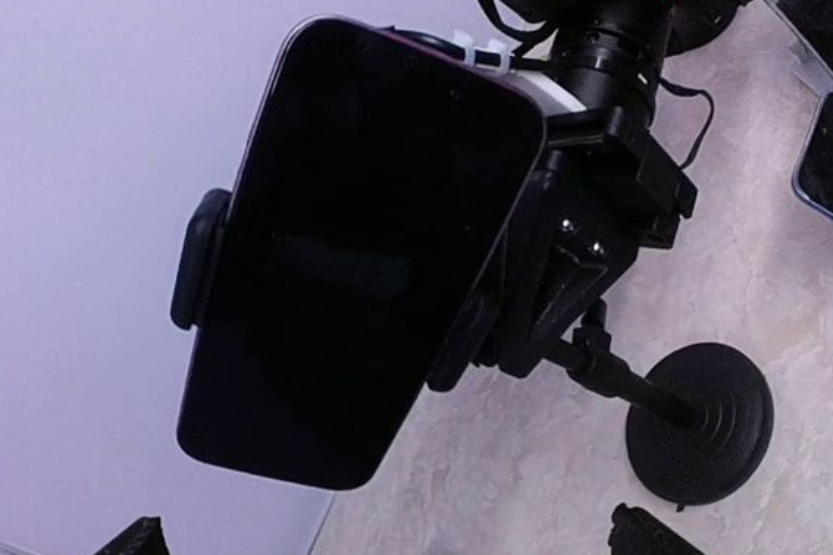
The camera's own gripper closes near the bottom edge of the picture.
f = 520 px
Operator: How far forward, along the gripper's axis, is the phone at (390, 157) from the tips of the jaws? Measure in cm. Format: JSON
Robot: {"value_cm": 5.7}
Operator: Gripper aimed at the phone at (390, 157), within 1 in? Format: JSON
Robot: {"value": false}
